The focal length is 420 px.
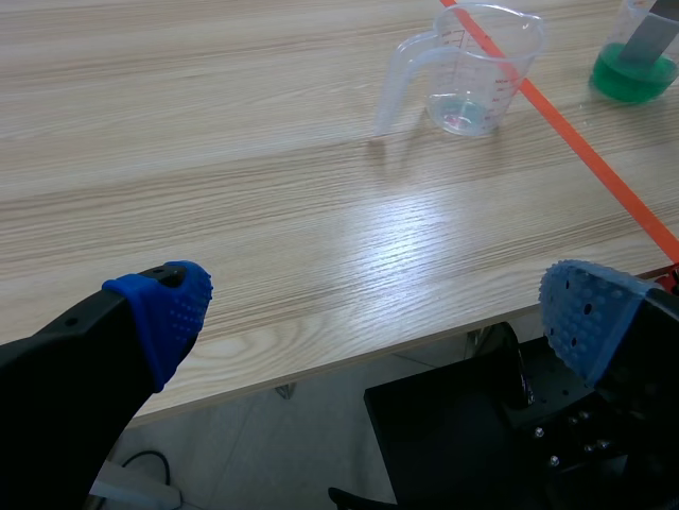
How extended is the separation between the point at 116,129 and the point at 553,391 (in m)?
0.54

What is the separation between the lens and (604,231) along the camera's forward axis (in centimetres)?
33.8

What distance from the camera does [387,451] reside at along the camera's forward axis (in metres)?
0.46

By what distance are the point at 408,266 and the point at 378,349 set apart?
70 mm

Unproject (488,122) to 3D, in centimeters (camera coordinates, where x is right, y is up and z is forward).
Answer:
(13.4, 13.0, 38.3)

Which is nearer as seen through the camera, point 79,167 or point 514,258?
point 514,258

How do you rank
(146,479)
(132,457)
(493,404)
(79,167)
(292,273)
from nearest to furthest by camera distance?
(292,273), (79,167), (493,404), (146,479), (132,457)

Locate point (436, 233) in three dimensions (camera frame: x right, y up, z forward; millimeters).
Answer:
(74, 24, 329)

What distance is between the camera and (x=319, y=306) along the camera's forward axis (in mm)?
289

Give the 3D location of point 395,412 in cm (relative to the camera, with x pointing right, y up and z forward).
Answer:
(6.0, -17.3, 48.4)

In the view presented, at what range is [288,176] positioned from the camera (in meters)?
0.36

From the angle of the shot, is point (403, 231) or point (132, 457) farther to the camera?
point (132, 457)

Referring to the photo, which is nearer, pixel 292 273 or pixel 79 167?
pixel 292 273

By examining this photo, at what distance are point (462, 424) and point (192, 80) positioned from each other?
1.554 ft

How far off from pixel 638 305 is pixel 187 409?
24.2 centimetres

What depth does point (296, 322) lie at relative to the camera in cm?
28.1

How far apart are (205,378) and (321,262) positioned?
0.369 feet

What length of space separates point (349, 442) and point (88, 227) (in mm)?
726

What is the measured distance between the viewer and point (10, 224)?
316mm

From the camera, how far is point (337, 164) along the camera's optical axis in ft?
1.21

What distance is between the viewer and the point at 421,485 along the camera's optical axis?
0.44 meters

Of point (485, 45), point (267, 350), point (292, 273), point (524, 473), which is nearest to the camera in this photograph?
point (267, 350)

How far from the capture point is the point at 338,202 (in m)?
0.34
